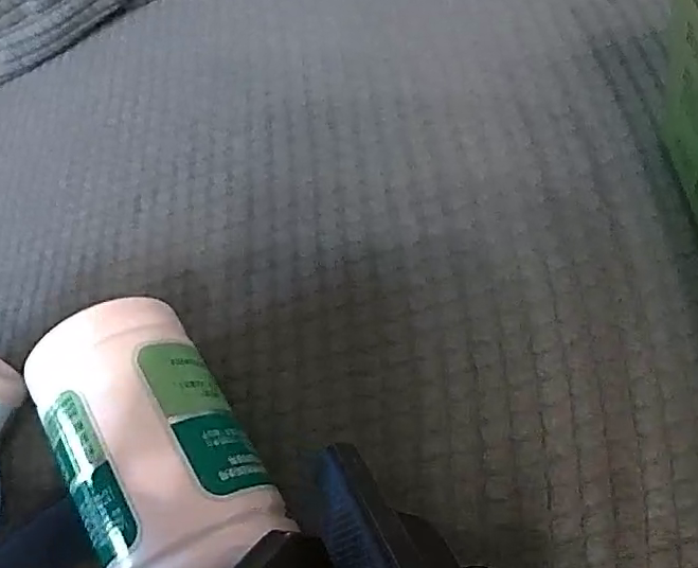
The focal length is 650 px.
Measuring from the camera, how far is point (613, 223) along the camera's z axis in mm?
143

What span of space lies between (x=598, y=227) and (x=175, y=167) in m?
0.127

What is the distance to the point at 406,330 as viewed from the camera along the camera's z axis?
14.8 cm

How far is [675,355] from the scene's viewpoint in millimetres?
126

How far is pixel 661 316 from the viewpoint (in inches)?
5.13

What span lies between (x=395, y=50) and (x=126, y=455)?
0.138 metres

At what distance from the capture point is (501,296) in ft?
0.474

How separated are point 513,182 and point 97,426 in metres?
0.110

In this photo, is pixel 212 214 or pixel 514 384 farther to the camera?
pixel 212 214

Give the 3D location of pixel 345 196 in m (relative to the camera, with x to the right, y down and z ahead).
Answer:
(0.000, -0.022, 0.169)

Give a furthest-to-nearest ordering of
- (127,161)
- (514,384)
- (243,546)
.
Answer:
1. (127,161)
2. (514,384)
3. (243,546)

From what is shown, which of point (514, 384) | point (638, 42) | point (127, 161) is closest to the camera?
point (514, 384)

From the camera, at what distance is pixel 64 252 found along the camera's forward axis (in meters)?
0.198

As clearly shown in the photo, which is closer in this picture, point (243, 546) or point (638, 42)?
point (243, 546)

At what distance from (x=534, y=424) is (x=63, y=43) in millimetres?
247

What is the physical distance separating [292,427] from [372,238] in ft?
0.162

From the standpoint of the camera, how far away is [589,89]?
6.29 inches

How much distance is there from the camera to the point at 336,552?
0.104 m

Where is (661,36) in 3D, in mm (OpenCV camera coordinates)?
(92, -66, 159)

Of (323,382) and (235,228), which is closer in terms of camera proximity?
(323,382)

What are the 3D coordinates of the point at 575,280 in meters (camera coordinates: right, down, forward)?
(0.051, -0.001, 0.140)

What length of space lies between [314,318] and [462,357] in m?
0.038

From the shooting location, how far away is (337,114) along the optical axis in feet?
0.604
